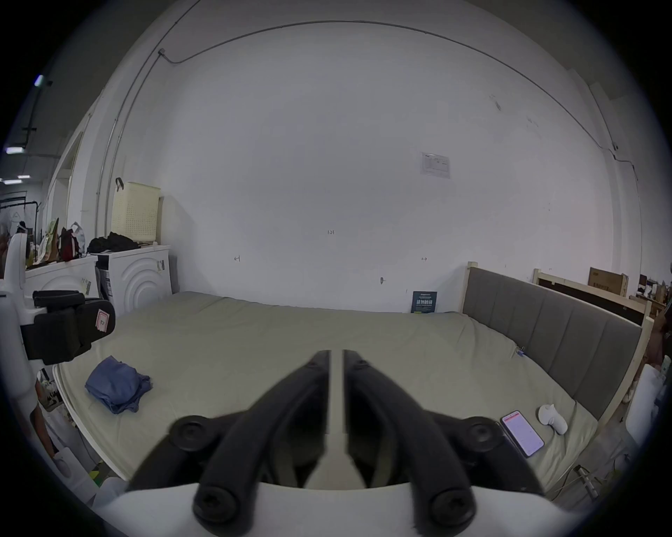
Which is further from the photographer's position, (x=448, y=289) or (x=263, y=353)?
(x=448, y=289)

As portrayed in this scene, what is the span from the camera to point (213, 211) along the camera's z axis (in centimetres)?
125.1

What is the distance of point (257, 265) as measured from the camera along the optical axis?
4.221ft

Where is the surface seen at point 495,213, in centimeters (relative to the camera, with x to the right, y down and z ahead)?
(118.0, -41.3, 113.0)

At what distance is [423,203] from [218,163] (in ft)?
4.918

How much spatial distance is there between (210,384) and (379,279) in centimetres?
107.2

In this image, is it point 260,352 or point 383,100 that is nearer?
point 260,352

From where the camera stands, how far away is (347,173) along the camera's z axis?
1.170 m

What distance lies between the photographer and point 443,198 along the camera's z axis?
115.1 centimetres

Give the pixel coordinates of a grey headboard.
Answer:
[552, 333]

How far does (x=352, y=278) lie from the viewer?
1.265 m

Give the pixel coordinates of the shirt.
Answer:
(117, 388)

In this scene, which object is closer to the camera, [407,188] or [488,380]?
[488,380]

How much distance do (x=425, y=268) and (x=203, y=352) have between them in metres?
1.296

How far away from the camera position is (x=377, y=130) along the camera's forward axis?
110.8cm

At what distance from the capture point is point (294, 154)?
116.9cm

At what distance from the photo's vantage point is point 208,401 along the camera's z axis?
38.3 centimetres

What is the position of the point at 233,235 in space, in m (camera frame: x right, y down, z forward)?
(-0.720, -0.236, 1.267)

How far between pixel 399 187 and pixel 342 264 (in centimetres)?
61.9
